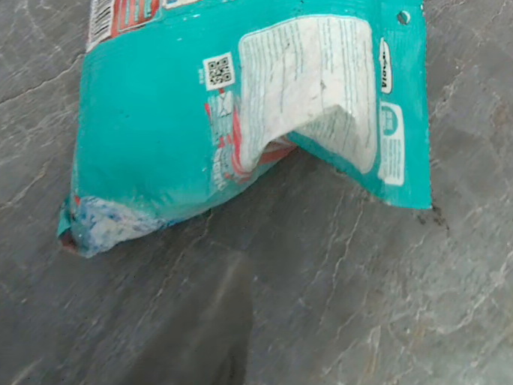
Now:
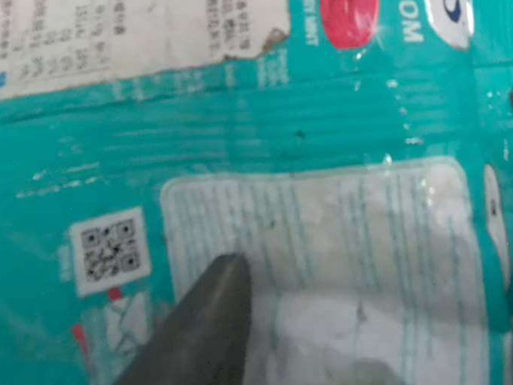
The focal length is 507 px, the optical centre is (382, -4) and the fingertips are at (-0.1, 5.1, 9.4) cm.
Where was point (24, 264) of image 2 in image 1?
[182, 75]
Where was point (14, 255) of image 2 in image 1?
[178, 72]
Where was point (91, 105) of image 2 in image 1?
[212, 4]
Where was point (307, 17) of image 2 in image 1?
out of view
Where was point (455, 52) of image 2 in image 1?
out of view
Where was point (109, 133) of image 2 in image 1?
[219, 14]
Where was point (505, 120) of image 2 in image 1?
[395, 25]
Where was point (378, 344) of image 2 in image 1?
[333, 97]
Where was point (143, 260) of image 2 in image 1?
[232, 76]
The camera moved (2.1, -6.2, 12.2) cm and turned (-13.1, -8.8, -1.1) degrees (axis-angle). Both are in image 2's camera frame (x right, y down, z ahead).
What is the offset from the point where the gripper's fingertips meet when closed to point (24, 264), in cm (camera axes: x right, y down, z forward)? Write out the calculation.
Match in image 1: (182, 75)
Lens distortion: small
Corrected for the turn = (182, 75) rotated by (13.1, 8.8, 1.1) degrees = (269, -46)
Disparity in y = -46 - 264 = -310 px
Pixels from centre = -46 - (-4) = -42 px
Depth = (focal length * move down - pixels from centre * move ahead) / disparity = (507 * (-6.2) - (-42) * 12.2) / (-310) = (-3143.4 - (-512.4)) / (-310) = -2631 / (-310) = 8.5 cm
Right of the camera: about -6.0 cm
Down from the camera: about 4.2 cm
Offset = (right, down, depth) - fingertips = (-6.0, 4.2, 8.5) - (-0.1, 5.1, 9.4) = (-5.9, -0.9, -0.9) cm
Between the fingers? no
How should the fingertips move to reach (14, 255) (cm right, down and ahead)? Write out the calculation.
Match in image 1: (178, 72)
Lens distortion: small
Corrected for the turn = (178, 72) rotated by (13.1, 8.8, 1.1) degrees = (265, -49)
Disparity in y = -49 - 255 = -304 px
Pixels from centre = -49 - (-4) = -45 px
Depth = (focal length * move down - pixels from centre * move ahead) / disparity = (507 * (-6.2) - (-45) * 12.2) / (-304) = (-3143.4 - (-549)) / (-304) = -2594.4 / (-304) = 8.5 cm
Right of the camera: about -6.2 cm
Down from the camera: about 4.1 cm
Offset = (right, down, depth) - fingertips = (-6.2, 4.1, 8.5) - (-0.1, 5.1, 9.4) = (-6.1, -1.0, -0.9) cm
Between the fingers? no
